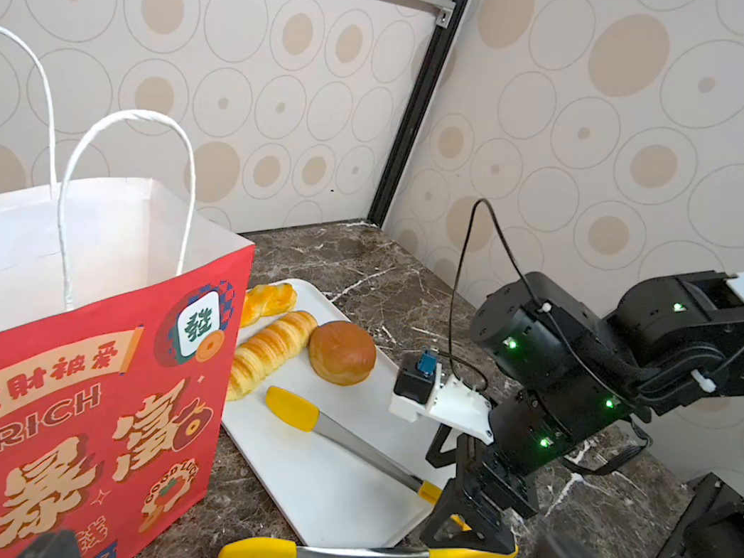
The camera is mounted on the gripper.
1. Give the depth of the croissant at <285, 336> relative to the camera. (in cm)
~64.3 centimetres
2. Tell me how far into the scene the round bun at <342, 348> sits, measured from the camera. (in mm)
~637 millimetres
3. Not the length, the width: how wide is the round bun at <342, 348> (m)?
~0.090 metres
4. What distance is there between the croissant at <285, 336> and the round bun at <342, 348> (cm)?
~7.8 centimetres
